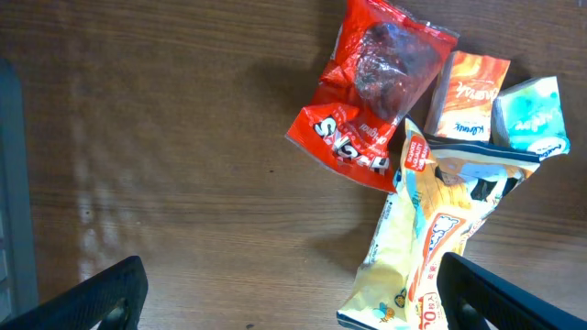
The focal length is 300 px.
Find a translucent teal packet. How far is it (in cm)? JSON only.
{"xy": [526, 117], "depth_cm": 26.7}
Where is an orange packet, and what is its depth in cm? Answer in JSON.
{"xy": [471, 76], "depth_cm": 25.3}
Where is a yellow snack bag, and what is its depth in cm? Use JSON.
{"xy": [457, 175], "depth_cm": 24.1}
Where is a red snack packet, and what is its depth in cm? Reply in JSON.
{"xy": [392, 50], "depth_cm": 24.1}
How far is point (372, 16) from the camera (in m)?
0.234
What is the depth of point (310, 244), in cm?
31.2
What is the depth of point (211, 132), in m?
0.287
